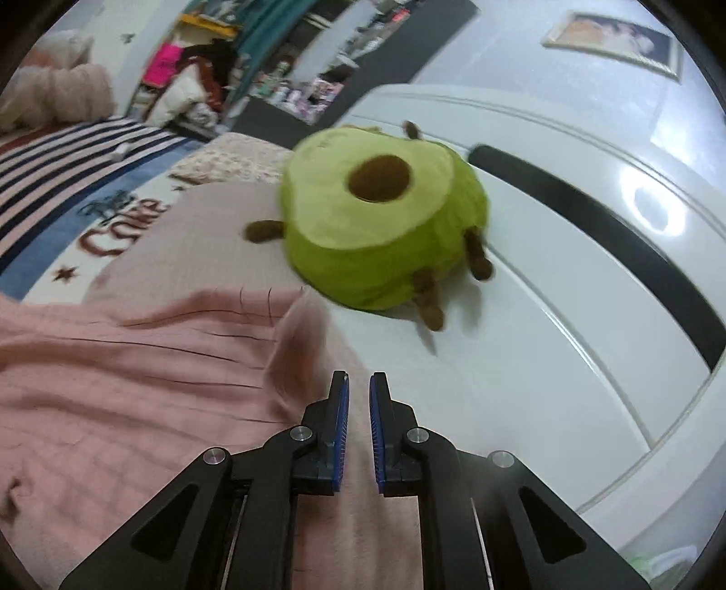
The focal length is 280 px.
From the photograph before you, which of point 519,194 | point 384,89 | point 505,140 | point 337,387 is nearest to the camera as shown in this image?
point 337,387

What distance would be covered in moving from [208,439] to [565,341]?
332 millimetres

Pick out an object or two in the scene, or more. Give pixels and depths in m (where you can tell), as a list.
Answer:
- green avocado plush [381,226]: 0.309 m
- white headboard [563,227]: 0.276 m
- pants [113,386]

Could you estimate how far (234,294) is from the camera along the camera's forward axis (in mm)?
146

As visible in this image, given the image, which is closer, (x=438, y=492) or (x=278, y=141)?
(x=438, y=492)

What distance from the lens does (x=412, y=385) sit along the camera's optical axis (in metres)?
0.27

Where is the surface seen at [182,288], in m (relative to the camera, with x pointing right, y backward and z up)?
(-0.160, -0.222, 0.018)

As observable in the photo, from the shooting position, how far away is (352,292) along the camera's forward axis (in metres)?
0.32

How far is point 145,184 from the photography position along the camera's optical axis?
42.8 centimetres

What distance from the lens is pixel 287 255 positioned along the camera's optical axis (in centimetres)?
36.4

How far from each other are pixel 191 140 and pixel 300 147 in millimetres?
777

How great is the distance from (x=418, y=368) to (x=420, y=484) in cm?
23.1

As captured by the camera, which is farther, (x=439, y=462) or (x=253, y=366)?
(x=253, y=366)

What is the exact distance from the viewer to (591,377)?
0.21 meters

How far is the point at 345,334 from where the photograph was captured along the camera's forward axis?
0.28 meters

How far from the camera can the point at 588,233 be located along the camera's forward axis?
0.25 metres

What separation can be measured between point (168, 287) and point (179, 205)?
213 millimetres

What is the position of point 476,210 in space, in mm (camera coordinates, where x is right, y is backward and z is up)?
(154, -320, 126)
